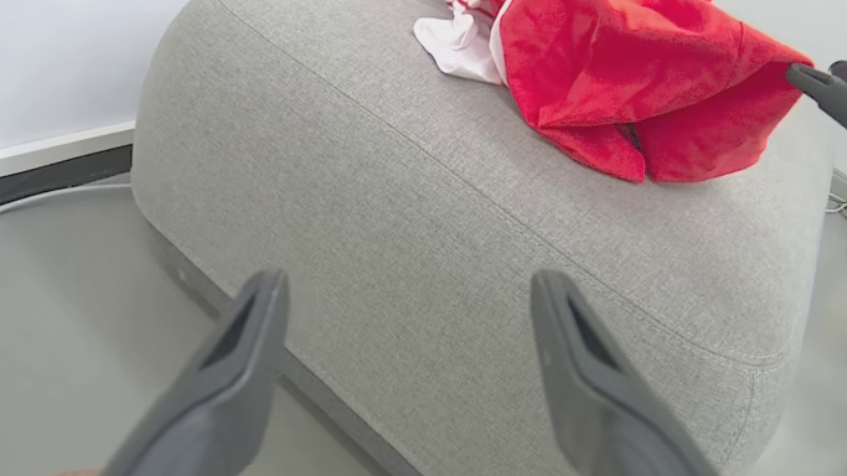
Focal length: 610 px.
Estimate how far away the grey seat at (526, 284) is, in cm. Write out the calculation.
Physical size ≈ 47.0 cm
Endpoints: (136, 127), (784, 388)
Apparent size = √((784 − 136)² + (388 − 127)²) = 699 px
Distance from the camera = focal length × physical size ÷ apparent size = 610 × 47.0 ÷ 699 = 41.0 cm
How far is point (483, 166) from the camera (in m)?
0.36
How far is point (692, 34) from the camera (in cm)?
31.8
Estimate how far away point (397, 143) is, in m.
0.37
